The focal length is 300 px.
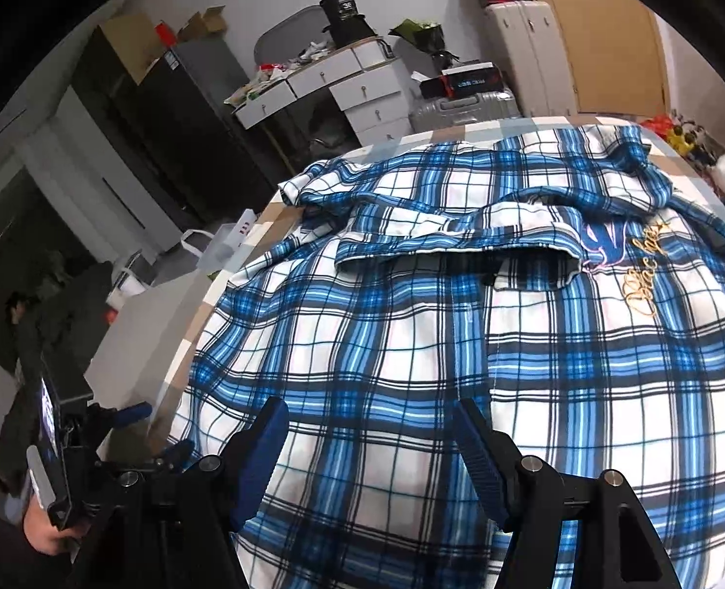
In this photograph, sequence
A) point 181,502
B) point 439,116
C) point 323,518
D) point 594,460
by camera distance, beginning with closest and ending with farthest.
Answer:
point 181,502
point 594,460
point 323,518
point 439,116

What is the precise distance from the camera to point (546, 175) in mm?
250

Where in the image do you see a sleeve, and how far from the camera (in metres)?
[493,162], 0.295 metres

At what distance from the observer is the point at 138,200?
2.083m

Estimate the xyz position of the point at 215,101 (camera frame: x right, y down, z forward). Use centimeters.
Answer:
(-82.8, -110.2, 130.9)

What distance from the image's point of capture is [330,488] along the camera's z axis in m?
0.154

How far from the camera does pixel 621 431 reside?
4.05 inches

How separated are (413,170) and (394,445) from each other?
0.955 feet

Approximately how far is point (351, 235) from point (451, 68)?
102.7cm

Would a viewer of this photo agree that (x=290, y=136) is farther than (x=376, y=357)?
Yes

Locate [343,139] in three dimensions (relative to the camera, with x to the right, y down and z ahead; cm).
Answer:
(-10.5, -82.9, 146.4)

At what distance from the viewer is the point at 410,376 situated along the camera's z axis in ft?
0.613

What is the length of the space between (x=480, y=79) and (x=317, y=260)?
1.073m

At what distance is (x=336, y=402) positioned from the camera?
193mm

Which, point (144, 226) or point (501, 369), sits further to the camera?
point (144, 226)

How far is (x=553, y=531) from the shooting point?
40 mm

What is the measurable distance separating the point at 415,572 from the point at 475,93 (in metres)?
1.273

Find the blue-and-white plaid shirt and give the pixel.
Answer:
(412,336)

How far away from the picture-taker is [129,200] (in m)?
2.077
